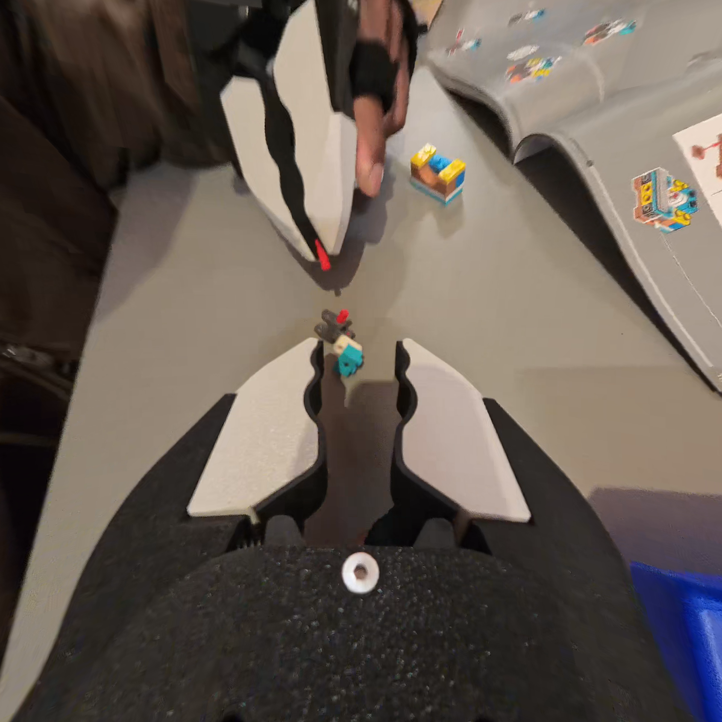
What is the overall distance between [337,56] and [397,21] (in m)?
0.08

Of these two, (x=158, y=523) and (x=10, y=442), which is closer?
(x=158, y=523)

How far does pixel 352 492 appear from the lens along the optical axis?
6.07 inches

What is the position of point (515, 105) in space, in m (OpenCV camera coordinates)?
(0.097, -0.160, 0.190)

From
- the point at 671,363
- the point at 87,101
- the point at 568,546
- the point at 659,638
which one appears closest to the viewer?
the point at 568,546

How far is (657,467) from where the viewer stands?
0.13m

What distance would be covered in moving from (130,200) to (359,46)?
9.94 inches

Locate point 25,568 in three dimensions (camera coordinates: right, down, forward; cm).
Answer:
(-20.1, 12.4, 18.1)

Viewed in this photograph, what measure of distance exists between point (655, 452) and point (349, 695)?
164mm

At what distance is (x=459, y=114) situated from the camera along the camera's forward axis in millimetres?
228

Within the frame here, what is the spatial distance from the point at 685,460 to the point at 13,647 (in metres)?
0.34

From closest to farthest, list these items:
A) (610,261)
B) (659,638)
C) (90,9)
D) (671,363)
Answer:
(659,638) → (671,363) → (610,261) → (90,9)

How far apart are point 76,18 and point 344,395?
0.33m

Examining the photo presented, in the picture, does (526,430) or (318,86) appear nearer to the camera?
(318,86)

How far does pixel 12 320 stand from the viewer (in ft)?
0.67

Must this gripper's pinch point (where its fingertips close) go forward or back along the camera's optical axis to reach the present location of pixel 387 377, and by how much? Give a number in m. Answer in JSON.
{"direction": "forward", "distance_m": 0.027}

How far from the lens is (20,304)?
210 millimetres

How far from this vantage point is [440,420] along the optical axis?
8.6 cm

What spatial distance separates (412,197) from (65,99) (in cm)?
28.7

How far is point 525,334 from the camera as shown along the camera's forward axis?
0.16 m

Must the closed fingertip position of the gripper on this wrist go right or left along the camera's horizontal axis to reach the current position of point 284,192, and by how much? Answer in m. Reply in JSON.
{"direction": "left", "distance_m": 0.037}

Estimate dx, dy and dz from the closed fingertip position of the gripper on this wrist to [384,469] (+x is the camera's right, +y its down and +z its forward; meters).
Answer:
(0.012, 0.064, 0.011)

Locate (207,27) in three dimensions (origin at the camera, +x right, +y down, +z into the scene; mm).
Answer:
(-72, -155, 141)

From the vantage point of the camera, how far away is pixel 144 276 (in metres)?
0.24

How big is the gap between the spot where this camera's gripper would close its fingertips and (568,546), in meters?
0.10

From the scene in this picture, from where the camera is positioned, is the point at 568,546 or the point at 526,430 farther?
the point at 526,430

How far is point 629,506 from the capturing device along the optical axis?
0.13 meters
